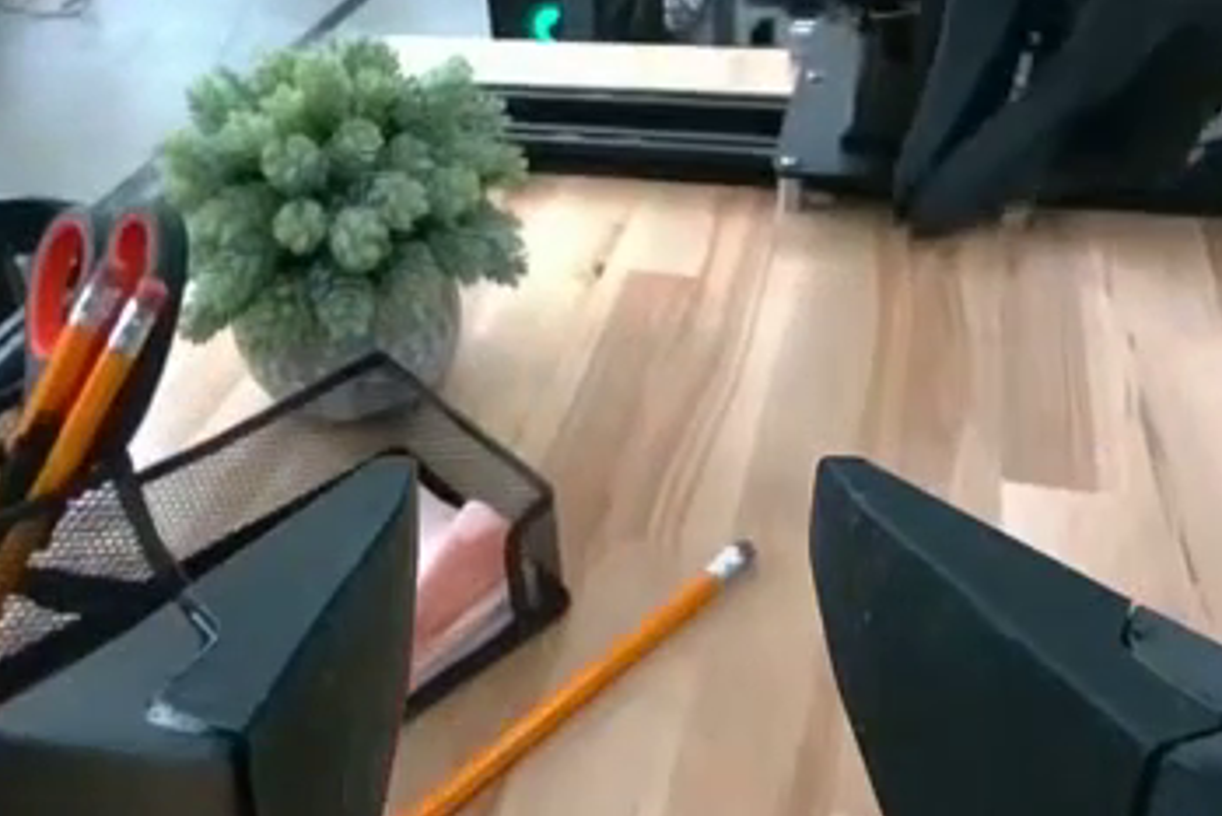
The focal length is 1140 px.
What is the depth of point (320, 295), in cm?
39.8
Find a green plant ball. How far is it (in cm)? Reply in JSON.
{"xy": [341, 190], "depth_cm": 40.7}
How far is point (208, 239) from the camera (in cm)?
40.0
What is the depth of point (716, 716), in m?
0.34
